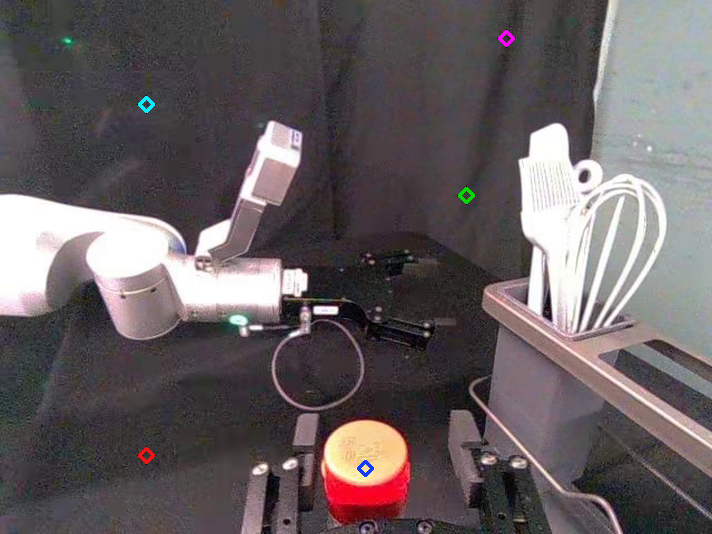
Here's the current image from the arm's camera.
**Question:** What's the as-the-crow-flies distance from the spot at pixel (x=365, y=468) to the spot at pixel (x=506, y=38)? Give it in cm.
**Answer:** About 80.6 centimeters

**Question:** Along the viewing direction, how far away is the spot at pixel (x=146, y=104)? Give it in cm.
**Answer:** About 65.1 centimeters

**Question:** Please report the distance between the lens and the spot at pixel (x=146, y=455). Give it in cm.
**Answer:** About 36.0 centimeters

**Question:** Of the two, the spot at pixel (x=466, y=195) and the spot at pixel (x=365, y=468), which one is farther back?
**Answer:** The spot at pixel (x=466, y=195)

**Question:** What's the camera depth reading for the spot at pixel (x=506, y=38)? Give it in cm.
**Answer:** About 75.0 centimeters

